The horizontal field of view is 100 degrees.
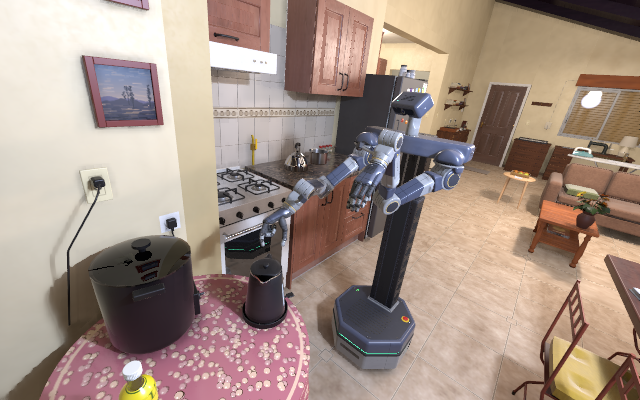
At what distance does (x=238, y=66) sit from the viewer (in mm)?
1491

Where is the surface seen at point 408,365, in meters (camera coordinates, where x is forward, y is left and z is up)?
(1.708, -0.558, -1.043)

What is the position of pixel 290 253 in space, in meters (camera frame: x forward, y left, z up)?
(2.102, 0.229, -0.415)

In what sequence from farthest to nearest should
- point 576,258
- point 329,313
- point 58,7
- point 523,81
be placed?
point 523,81 > point 576,258 > point 329,313 > point 58,7

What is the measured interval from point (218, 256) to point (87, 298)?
20.55 inches

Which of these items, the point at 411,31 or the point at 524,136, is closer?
the point at 411,31

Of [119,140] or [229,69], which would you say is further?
[229,69]

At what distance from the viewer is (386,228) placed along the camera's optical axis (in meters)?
1.640

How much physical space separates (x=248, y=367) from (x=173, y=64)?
1.068m

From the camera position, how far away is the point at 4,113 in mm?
705

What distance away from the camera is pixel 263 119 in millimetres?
2217

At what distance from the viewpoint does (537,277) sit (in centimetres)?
273.0

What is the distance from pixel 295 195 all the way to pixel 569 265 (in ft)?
11.541

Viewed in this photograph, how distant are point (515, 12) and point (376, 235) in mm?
7134

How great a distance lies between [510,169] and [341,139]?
6.129 m

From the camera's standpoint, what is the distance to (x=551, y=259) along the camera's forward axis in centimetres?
308.4

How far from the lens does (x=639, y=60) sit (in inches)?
215.07

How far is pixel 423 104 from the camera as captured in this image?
3.797ft

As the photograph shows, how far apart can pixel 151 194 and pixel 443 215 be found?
3803 millimetres

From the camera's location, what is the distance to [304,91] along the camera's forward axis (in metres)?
2.128

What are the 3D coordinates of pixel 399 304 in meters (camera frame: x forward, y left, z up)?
(1.843, -0.541, -0.710)

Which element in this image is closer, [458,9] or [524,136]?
[458,9]

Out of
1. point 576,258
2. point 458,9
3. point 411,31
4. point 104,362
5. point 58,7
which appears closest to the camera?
point 58,7
